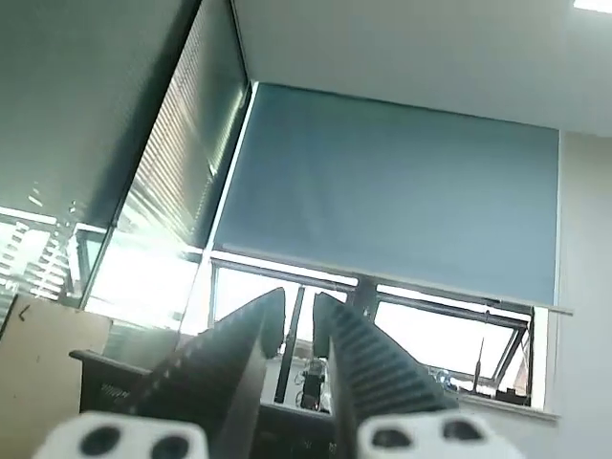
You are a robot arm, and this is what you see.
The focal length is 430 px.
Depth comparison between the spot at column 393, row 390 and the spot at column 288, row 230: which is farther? The spot at column 288, row 230.
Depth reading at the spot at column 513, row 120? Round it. About 9 ft.
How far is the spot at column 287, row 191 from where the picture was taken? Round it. About 8 ft.
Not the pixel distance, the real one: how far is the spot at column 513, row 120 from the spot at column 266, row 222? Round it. About 5 ft.
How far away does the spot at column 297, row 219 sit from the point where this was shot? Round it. About 8 ft.
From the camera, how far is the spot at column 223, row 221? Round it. About 8 ft.
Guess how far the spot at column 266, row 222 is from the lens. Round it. About 8 ft.
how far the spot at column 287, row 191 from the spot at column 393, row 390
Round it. About 8 ft.
